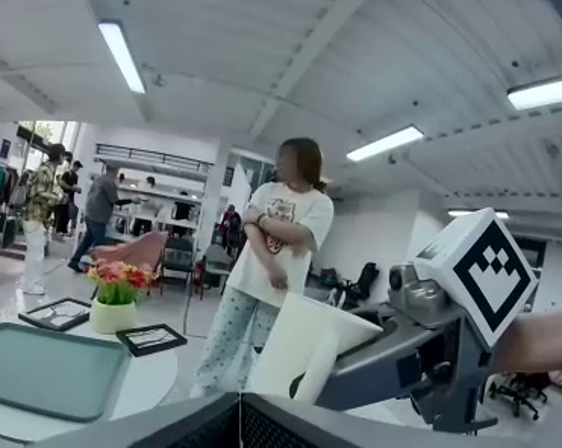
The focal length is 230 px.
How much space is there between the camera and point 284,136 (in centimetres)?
392.7

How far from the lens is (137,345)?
1.301ft

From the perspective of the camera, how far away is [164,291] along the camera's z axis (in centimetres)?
278.1

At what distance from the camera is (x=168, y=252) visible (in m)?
3.042

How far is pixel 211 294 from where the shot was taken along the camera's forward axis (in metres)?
3.297

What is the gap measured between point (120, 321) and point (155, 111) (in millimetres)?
4046

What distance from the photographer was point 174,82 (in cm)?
271.0

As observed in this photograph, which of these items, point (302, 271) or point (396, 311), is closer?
point (396, 311)

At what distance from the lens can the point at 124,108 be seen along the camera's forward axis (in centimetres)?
321.5

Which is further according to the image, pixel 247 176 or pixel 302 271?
pixel 247 176

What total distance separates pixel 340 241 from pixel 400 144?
3.243m

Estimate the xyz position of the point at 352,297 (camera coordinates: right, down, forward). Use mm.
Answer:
(1564, 1510, 4724)

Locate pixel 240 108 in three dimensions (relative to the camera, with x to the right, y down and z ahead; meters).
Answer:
(-0.540, -1.713, 3.287)

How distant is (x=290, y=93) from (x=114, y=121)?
3061mm

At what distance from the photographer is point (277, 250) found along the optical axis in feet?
3.648

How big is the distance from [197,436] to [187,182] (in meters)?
4.120

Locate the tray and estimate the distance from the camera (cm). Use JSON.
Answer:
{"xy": [37, 371], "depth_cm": 19.8}

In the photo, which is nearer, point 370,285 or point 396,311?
point 396,311
